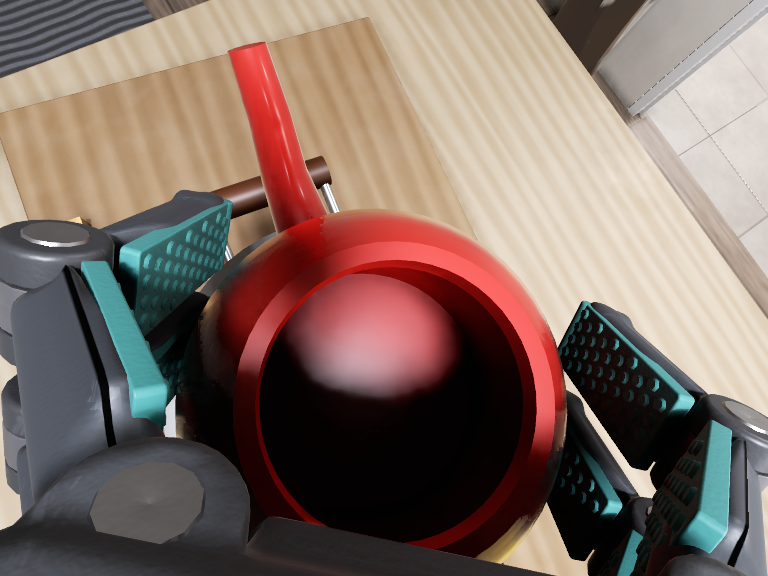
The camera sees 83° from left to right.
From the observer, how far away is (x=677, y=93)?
1.52 metres

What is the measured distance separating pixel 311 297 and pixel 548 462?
9.4 cm

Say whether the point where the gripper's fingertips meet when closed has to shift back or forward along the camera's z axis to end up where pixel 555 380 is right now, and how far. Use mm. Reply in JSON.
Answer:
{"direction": "back", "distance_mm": 29}

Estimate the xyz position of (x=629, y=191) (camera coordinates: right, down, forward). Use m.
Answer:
(0.280, -0.110, 0.499)

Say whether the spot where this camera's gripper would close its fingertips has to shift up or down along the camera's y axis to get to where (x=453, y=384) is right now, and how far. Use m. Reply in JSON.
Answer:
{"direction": "down", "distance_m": 0.021}

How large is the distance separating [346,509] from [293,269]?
0.09 metres

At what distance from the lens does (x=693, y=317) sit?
479mm

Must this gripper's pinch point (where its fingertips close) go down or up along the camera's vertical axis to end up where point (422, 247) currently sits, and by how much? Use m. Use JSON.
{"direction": "up", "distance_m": 0.022}

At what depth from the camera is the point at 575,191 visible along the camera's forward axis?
1.602 feet

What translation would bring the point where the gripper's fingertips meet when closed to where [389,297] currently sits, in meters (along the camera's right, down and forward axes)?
(0.000, -0.010, 0.033)

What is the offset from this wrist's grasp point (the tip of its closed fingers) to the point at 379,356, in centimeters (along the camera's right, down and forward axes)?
(-0.3, 1.1, 2.8)

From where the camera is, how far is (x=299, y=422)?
148mm

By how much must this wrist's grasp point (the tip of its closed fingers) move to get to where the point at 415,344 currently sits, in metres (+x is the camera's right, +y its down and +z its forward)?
(0.010, 0.007, 0.031)

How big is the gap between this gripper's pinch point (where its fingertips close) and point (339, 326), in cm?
3.3

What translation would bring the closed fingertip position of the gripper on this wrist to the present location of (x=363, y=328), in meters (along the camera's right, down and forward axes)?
(-0.009, 0.001, 0.030)

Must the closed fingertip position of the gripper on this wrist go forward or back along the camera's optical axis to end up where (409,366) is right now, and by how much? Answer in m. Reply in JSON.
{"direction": "forward", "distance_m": 0.029}

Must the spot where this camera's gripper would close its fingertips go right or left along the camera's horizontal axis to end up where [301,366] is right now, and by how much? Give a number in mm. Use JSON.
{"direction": "left", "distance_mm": 30}

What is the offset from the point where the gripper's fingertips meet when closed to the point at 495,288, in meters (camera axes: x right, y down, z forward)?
(0.022, -0.014, -0.035)

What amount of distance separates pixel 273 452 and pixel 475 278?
0.311 ft

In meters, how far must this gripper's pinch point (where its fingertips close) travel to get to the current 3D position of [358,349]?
0.03
